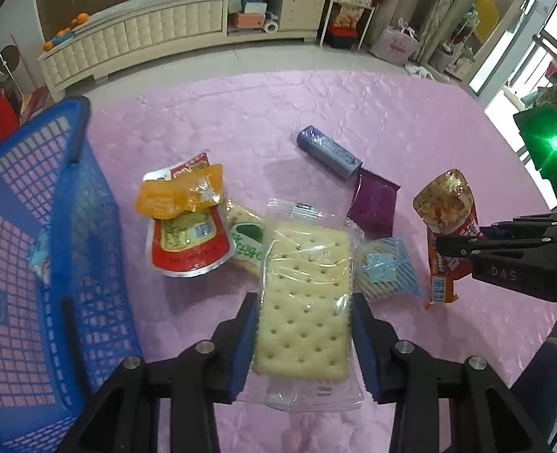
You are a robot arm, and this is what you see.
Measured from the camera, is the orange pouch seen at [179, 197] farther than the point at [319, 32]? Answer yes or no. no
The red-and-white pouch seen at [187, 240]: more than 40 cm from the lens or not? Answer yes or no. no
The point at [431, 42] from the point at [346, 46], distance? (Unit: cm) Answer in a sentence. The segment joining the point at [431, 42] and the point at [346, 46] has a length of 66.6 cm.
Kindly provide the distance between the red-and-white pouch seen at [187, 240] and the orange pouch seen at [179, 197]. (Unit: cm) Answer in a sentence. Taking depth into account, the red-and-white pouch seen at [187, 240] and the orange pouch seen at [179, 197] are 4.2 cm apart.
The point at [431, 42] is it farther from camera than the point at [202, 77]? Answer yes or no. yes
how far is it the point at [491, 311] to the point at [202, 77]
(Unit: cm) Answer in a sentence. The real-world distance between the point at [491, 311] and the point at [202, 77] is approximately 126.3 cm.
